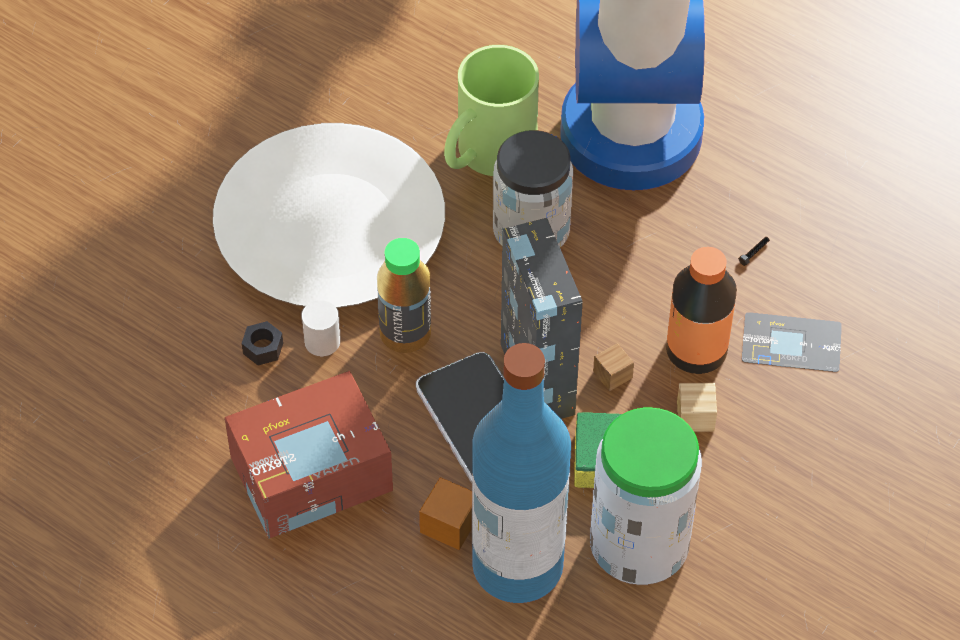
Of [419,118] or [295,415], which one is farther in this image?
[419,118]

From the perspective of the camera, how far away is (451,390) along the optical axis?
2095 millimetres

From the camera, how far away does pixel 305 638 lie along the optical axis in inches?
77.38

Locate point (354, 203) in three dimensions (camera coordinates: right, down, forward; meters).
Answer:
(-0.116, -0.107, 2.218)

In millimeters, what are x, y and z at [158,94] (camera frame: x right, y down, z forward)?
(-307, -215, 2299)

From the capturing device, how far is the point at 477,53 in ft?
7.21

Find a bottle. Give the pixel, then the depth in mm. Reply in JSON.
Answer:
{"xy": [701, 313], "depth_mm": 2042}

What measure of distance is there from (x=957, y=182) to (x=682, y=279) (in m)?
0.35

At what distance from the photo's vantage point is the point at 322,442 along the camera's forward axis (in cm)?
199.8

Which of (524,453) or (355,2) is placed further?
(355,2)

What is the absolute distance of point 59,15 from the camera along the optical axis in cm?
235.6

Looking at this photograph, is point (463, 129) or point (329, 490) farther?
point (463, 129)

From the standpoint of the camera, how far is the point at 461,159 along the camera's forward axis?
221.4cm

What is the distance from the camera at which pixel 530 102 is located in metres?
2.18

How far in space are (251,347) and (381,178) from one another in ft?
0.74

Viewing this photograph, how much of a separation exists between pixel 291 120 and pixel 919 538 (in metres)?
0.71

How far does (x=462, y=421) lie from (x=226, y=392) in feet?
0.69

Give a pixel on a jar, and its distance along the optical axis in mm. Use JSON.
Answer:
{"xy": [533, 183], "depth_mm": 2102}

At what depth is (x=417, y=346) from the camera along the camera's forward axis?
6.971 feet
